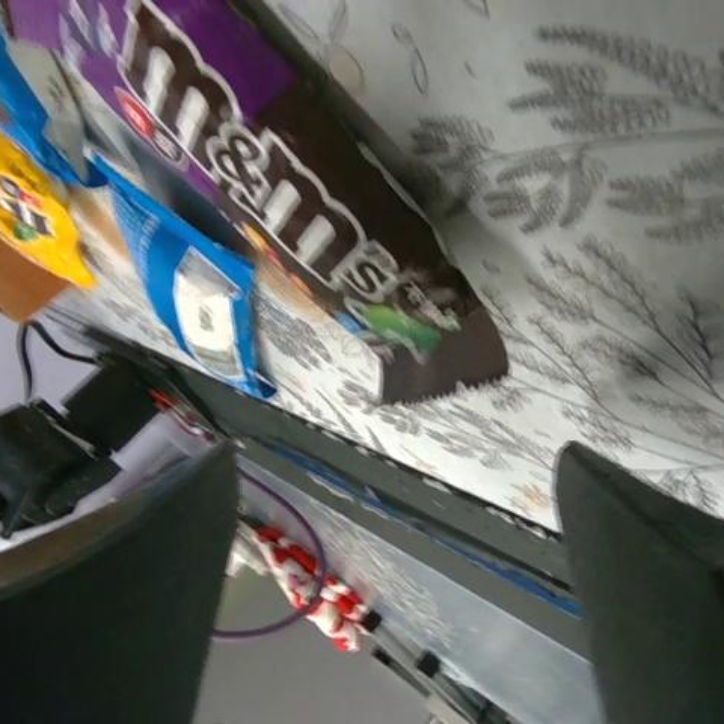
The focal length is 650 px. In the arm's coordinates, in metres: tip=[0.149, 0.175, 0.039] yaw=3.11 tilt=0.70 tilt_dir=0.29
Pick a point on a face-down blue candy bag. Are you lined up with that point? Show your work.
Face-down blue candy bag: at (199, 279)
Where the gripper would land if lowered vertically: (440, 397)
Offset right in the picture ≈ -0.097 m
Offset up in the picture ≈ -0.035 m (as if seen from straight overhead; perspective puts the point's pixel above the landing spot)
Picture right, in the arm's axes = (cos(yaw), sin(yaw)) = (cos(3.11), sin(3.11)) = (-1.000, 0.032)
Picture up, in the arm's axes = (-sin(yaw), cos(yaw)) = (-0.032, -1.000)
Move = offset right × picture right + offset up × picture up = -0.097 × (-1.000, 0.032) + (-0.035) × (-0.032, -1.000) = (0.098, 0.032) m
Target = tip + move = (0.149, 0.175) + (0.098, 0.032) = (0.247, 0.207) m
Length of the move = √(0.098² + 0.032²) = 0.103 m
Lined up (within 0.02 m)? 0.103 ≥ 0.02, so no
